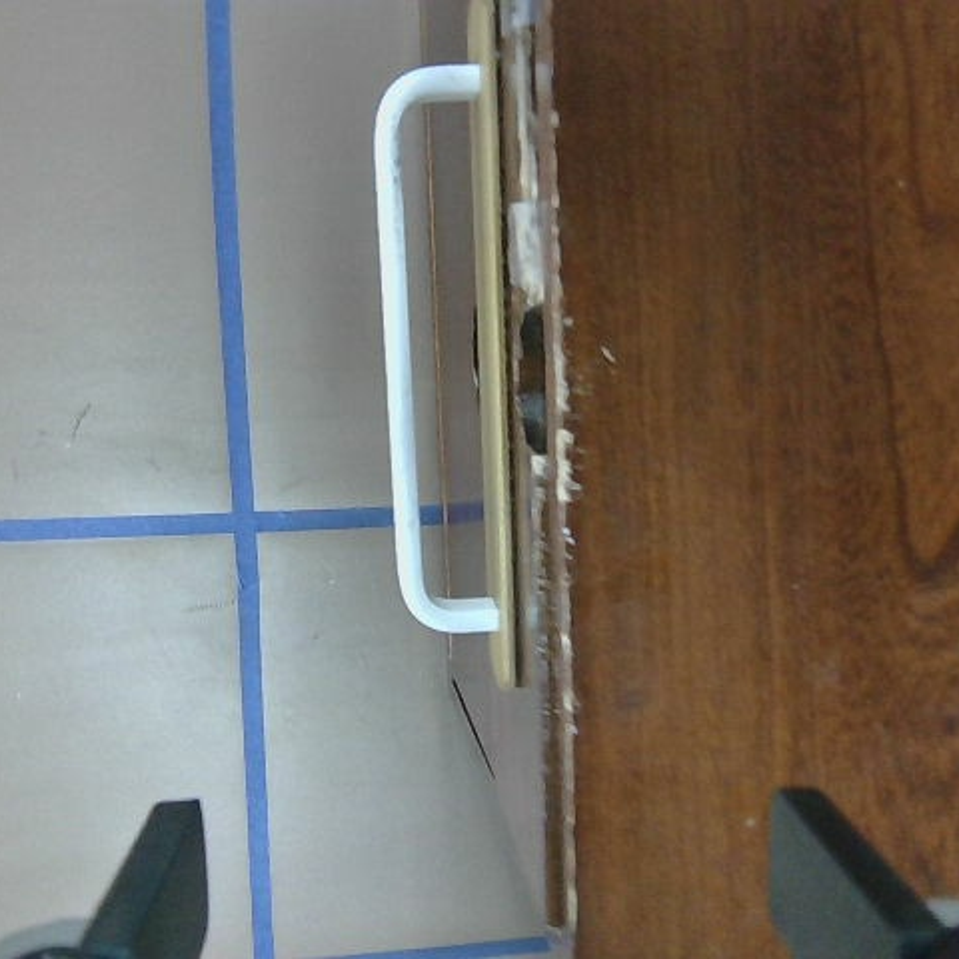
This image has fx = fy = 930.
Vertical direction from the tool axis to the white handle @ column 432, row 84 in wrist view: up
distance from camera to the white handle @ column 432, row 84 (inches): 10.3
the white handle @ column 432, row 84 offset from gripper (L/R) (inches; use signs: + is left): 0.3
